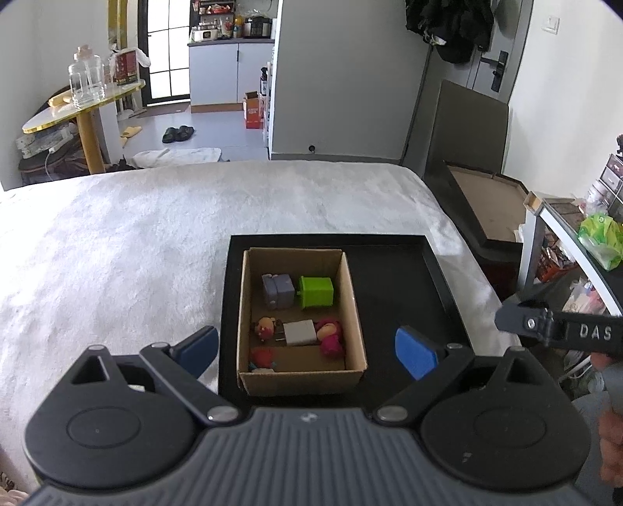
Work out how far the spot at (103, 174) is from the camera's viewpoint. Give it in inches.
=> It's about 28.3 in away.
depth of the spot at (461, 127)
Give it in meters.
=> Roughly 0.836 m from the viewpoint.
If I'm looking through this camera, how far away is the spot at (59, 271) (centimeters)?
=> 44.4 cm or so.
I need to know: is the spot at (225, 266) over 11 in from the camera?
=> Yes
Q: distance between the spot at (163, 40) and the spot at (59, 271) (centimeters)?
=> Best guess: 298.1 cm.
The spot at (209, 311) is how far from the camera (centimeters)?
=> Maybe 42.9 cm.
